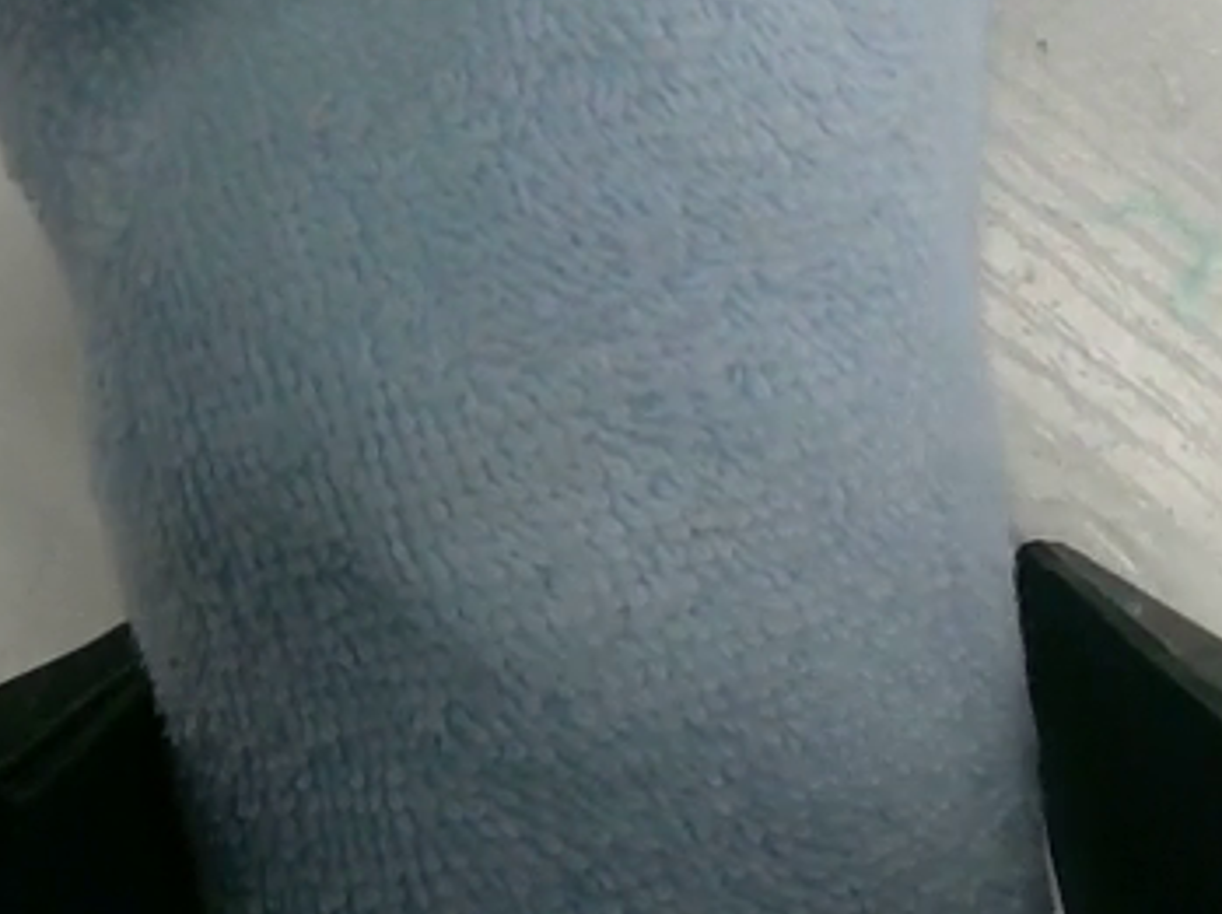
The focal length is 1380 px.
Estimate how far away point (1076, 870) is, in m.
0.12
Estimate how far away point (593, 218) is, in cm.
9.2
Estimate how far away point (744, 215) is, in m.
0.10
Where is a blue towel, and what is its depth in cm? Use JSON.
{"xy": [509, 218], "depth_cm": 9.1}
